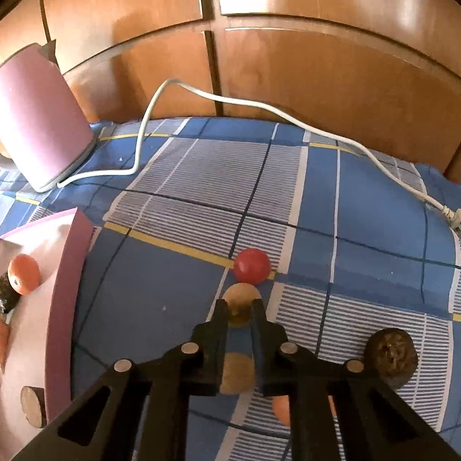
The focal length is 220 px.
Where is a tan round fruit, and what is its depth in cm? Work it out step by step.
Pixel: (239, 295)
Opposite edges: (238, 283), (248, 324)
Span in pixels = sqrt((248 - 238)^2 + (324 - 283)^2) = 42 px
Real span ≈ 2.7 cm
Distance from the camera = focal length * real span / span in pixels = 220 * 2.7 / 42 = 14.1 cm
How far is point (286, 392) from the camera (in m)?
0.066
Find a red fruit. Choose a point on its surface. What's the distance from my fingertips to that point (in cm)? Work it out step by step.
Where the fingertips would meet: pixel (240, 307), depth ≈ 12.9 cm
Red fruit: pixel (251, 266), depth ≈ 14.0 cm
Ahead = object depth - fingertip depth = 14.0 - 12.9 = 1.1 cm
Right of the fingertips ≈ 0.8 cm
Down from the fingertips ≈ -2.4 cm
Total distance = sqrt(ahead^2 + right^2 + down^2) = sqrt(1.1^2 + 0.8^2 + (-2.4)^2) = 2.8 cm
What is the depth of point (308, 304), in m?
0.141
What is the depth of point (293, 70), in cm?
20.1
